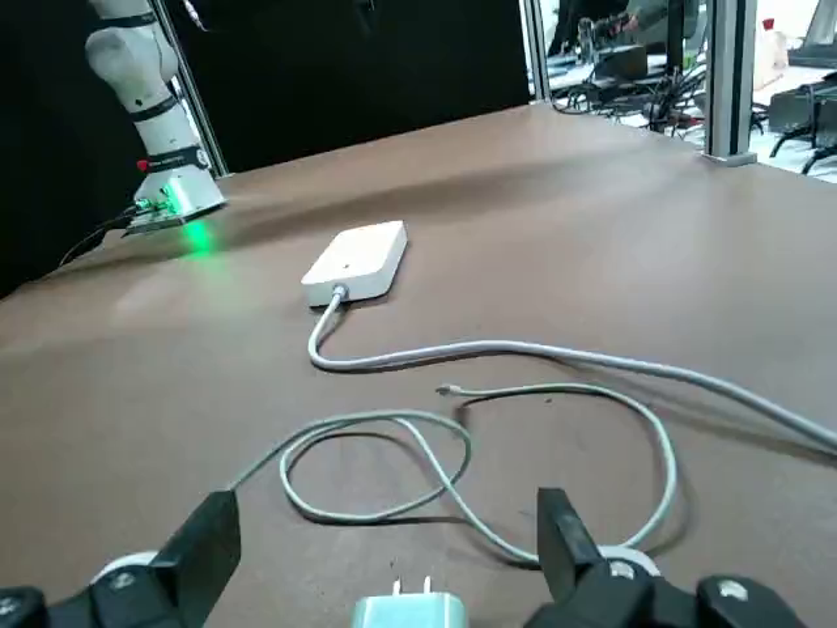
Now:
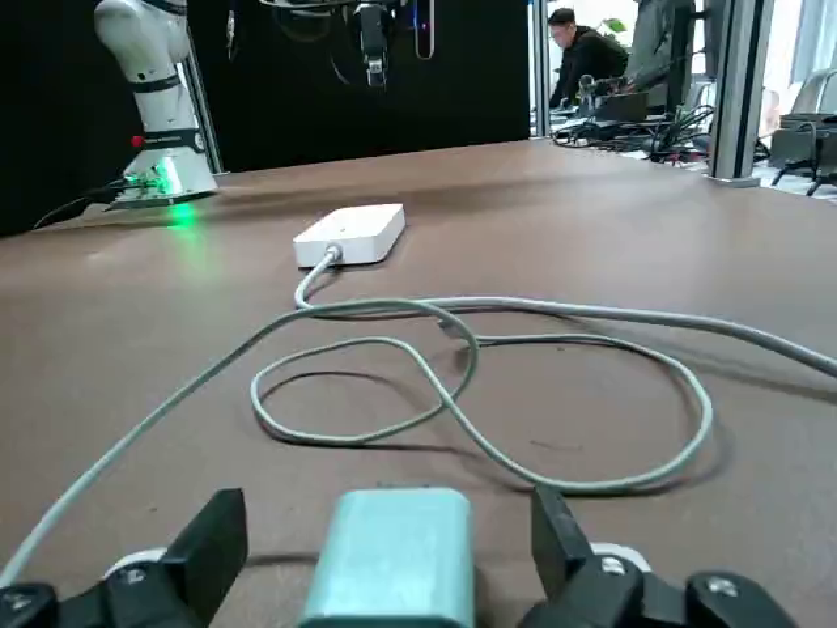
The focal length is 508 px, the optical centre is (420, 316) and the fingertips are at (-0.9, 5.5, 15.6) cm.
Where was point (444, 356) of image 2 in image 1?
[446, 414]
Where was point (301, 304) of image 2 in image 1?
[315, 357]
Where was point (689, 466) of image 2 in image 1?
[656, 533]
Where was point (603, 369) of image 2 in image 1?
[587, 424]
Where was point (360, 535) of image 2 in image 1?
out of view
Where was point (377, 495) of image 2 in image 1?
[386, 601]
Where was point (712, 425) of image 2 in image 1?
[679, 486]
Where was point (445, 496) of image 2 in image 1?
[444, 601]
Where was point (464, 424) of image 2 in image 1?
[463, 509]
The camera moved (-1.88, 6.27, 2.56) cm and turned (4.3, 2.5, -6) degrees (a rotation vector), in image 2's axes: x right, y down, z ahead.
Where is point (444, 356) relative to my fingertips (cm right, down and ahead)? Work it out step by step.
Match in image 1: (446, 414)
Lens distortion: small
Without the rotation = (446, 414) rotated by (-4.3, -2.5, 6) degrees = (412, 455)
Disparity in y = 455 - 356 = 99 px
Pixels from centre = 455 - 316 = 139 px
Depth = (focal length · move down - pixels from centre · move ahead) / disparity = (508 · 6.27 - 139 · 2.56) / 99 = (3185.16 - 355.84) / 99 = 2829.32 / 99 = 28.6 cm
Right of the camera = (x - centre x) · depth / focal length = (444 - 420) · 28.6 / 508 = 1.4 cm
Down from the camera = (y - centre y) · depth / focal length = (356 - 316) · 28.6 / 508 = 2.3 cm
Offset = (right, down, depth) - fingertips = (1.4, 2.3, 28.6) - (-0.9, 5.5, 15.6) = (2.3, -3.2, 13.0) cm
If I closed now, would that point be between the fingertips? no
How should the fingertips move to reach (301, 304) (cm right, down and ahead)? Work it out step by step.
Match in image 1: (315, 357)
Lens distortion: small
Without the rotation = (315, 357) rotated by (-4.3, -2.5, 6) degrees = (285, 384)
Disparity in y = 384 - 304 = 80 px
Pixels from centre = 384 - 316 = 68 px
Depth = (focal length · move down - pixels from centre · move ahead) / disparity = (508 · 6.27 - 68 · 2.56) / 80 = (3185.16 - 174.08) / 80 = 3011.08 / 80 = 37.6 cm
Right of the camera = (x - centre x) · depth / focal length = (301 - 420) · 37.6 / 508 = -8.8 cm
Down from the camera = (y - centre y) · depth / focal length = (304 - 316) · 37.6 / 508 = -0.9 cm
Offset = (right, down, depth) - fingertips = (-8.8, -0.9, 37.6) - (-0.9, 5.5, 15.6) = (-7.9, -6.4, 22.0) cm
If I closed now, would that point be between the fingertips? no
